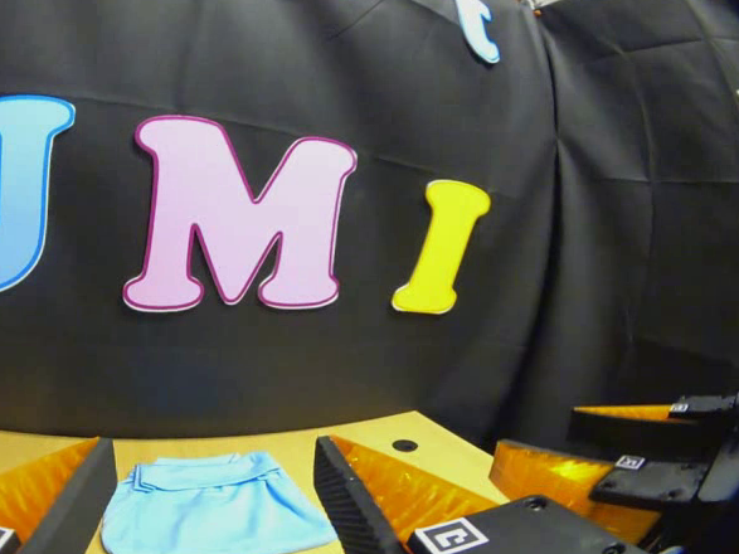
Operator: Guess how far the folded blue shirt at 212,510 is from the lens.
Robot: 44.1 cm
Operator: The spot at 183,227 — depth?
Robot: 49.8 cm
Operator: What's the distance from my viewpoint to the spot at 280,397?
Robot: 67.1 cm
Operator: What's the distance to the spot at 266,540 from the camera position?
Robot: 39.9 cm
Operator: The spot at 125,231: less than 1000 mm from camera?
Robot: yes
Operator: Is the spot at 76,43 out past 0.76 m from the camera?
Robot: no
